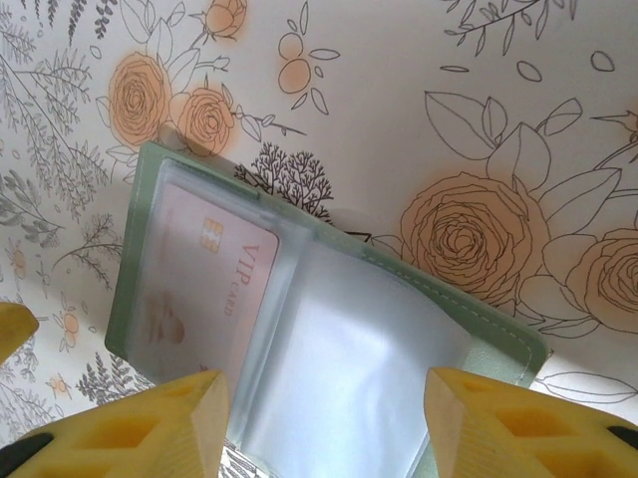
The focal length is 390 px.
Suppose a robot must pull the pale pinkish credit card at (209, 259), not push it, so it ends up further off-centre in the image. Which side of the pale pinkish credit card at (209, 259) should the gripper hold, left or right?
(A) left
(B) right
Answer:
A
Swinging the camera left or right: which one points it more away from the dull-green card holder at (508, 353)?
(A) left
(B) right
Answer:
A
